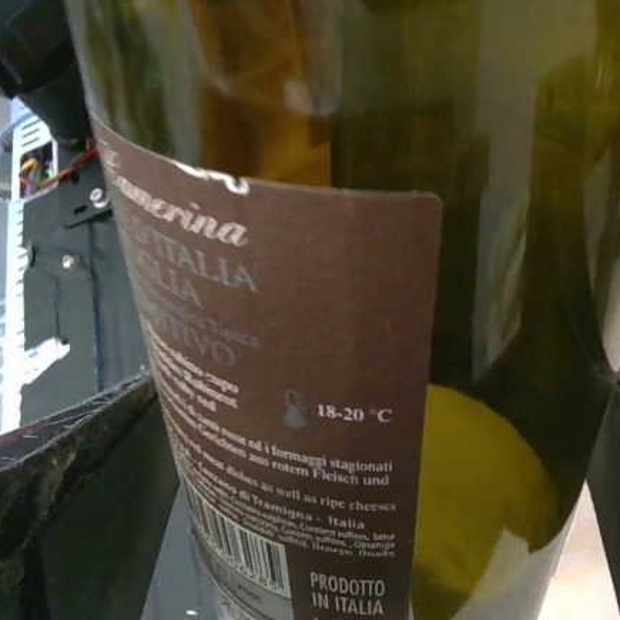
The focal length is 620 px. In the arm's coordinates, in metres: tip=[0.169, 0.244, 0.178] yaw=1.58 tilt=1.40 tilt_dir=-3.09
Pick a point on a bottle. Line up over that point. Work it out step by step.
Bottle: pixel (394, 107)
Going straight down, the gripper lands at: (469, 500)
Error right in the picture ≈ 0.025 m (as if seen from straight overhead; perspective puts the point's pixel left of the landing spot)
Error up in the picture ≈ -0.015 m (as if seen from straight overhead; perspective puts the point's pixel above the landing spot)
Picture right, in the arm's axes = (cos(yaw), sin(yaw)) = (cos(1.58), sin(1.58)) = (-0.009, 1.000)
Picture up, in the arm's axes = (-sin(yaw), cos(yaw)) = (-1.000, -0.009)
Move = error right * picture right + error up * picture up = 0.025 * (-0.009, 1.000) + (-0.015) * (-1.000, -0.009) = (0.015, 0.025) m
New position = tip + move = (0.169, 0.244) + (0.015, 0.025) = (0.184, 0.269) m
Distance to move = sqrt(0.015^2 + 0.025^2) = 0.029 m
Lined up to begin with (within 0.02 m)? 0.029 >= 0.02, so no
